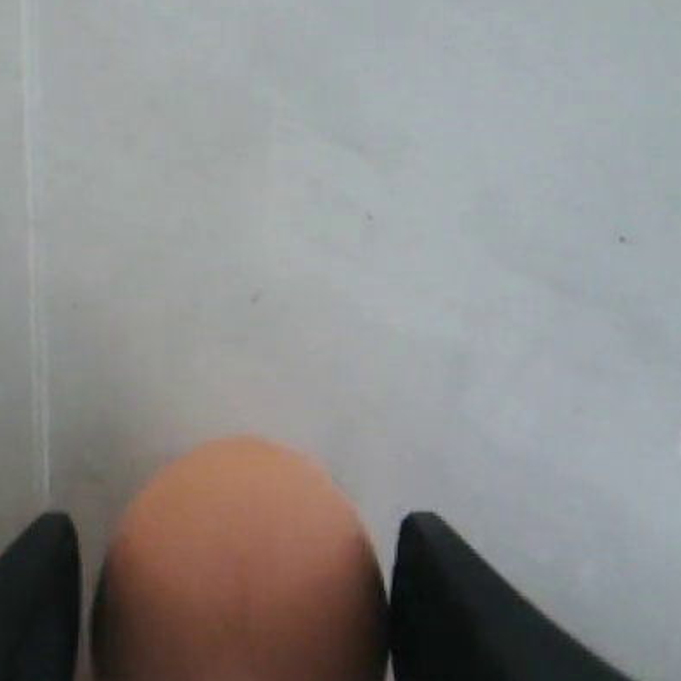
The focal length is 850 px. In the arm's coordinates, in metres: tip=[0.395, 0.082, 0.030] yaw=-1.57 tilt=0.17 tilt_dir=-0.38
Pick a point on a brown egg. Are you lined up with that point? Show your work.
Brown egg: pixel (238, 624)
Going straight down, the gripper lands at: (242, 575)
Error right in the picture ≈ -0.002 m
Error up in the picture ≈ 0.001 m
Picture right, in the arm's axes = (cos(yaw), sin(yaw)) = (cos(-1.57), sin(-1.57)) = (0.001, -1.000)
Picture up, in the arm's axes = (-sin(yaw), cos(yaw)) = (1.000, 0.001)
Move = error right * picture right + error up * picture up = -0.002 * (0.001, -1.000) + 0.001 * (1.000, 0.001) = (0.001, 0.002) m
Goal = tip + move = (0.395, 0.082) + (0.001, 0.002) = (0.396, 0.084) m
Distance to move = sqrt(0.001^2 + 0.002^2) = 0.002 m
Lined up (within 0.02 m)? 0.002 < 0.02, so yes
